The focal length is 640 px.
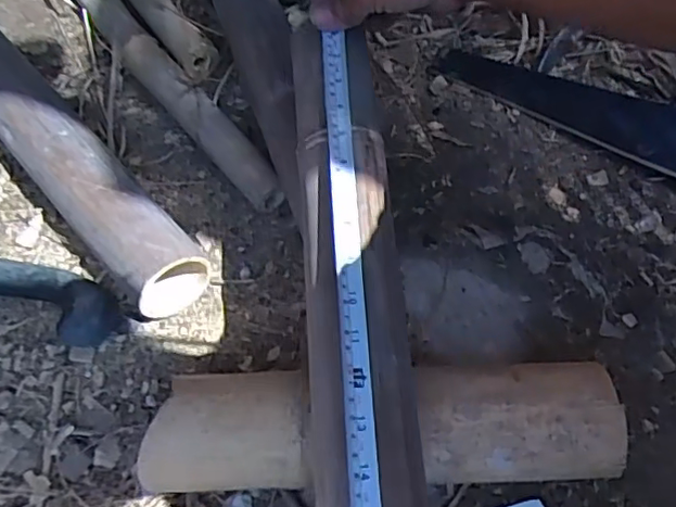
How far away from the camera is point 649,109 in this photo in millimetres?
653

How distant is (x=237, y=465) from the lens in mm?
444

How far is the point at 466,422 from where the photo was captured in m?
0.425

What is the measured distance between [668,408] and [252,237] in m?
0.388

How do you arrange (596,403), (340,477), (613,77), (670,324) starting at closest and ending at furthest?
(340,477) < (596,403) < (670,324) < (613,77)

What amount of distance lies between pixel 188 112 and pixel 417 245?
273 millimetres

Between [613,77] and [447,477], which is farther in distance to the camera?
[613,77]

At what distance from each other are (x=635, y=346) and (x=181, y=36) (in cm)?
54.9

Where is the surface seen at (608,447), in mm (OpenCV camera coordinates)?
(180, 129, 413)

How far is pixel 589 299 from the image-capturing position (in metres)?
0.541

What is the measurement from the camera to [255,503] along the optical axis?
48.8 cm

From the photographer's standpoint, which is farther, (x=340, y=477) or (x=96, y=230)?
(x=96, y=230)

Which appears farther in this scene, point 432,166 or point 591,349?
point 432,166

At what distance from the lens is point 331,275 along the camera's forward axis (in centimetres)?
39.9

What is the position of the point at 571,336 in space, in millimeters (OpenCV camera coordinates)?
(196, 69, 520)

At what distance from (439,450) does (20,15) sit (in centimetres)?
68.7

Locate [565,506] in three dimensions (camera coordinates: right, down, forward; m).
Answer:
(0.168, 0.185, 0.462)

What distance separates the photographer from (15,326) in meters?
0.577

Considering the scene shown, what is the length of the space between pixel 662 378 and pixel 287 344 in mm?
312

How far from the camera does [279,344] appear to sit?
1.784 feet

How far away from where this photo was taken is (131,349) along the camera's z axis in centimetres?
56.3

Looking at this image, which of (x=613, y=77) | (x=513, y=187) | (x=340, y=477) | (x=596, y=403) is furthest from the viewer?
(x=613, y=77)

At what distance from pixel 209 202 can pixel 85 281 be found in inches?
5.13
